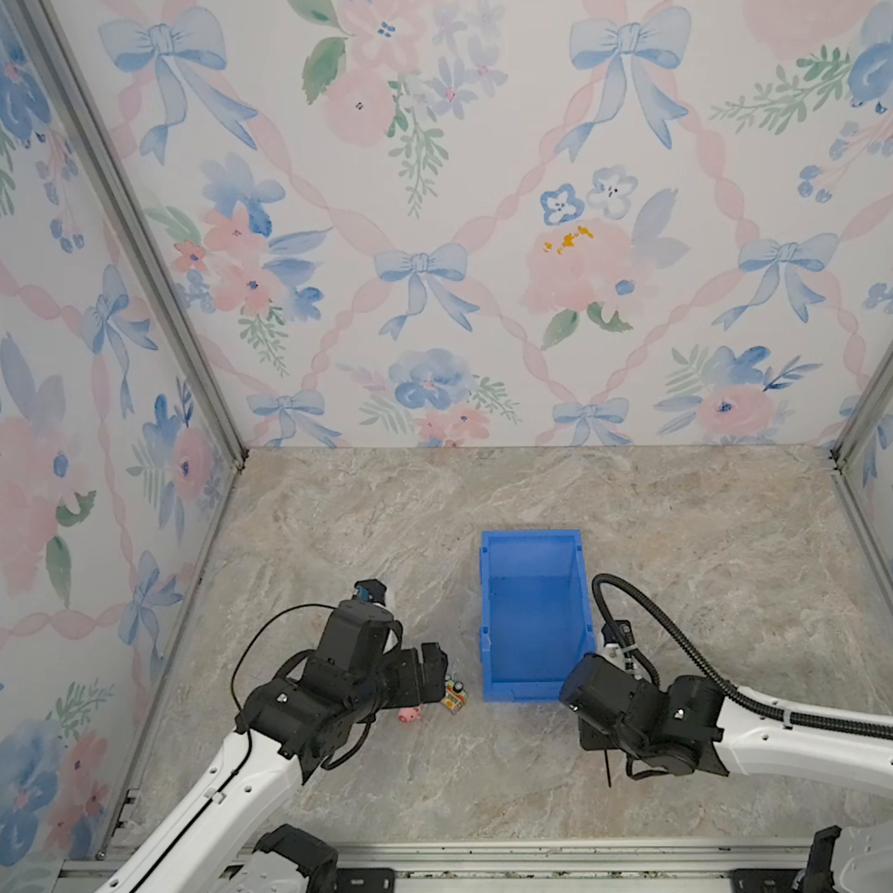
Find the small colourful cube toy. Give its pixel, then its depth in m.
(455, 698), 0.894 m
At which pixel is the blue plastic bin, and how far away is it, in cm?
(534, 586), 103.1 cm
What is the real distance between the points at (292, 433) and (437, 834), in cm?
78.1
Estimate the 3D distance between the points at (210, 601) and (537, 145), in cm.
84.1
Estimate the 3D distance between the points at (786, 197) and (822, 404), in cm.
41.4
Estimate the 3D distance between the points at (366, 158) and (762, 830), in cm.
102.3
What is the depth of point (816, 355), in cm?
109.1
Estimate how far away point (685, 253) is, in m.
0.96
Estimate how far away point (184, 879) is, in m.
0.45
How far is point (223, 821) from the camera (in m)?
0.48
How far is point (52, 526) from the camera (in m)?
0.76
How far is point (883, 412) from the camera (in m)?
1.14
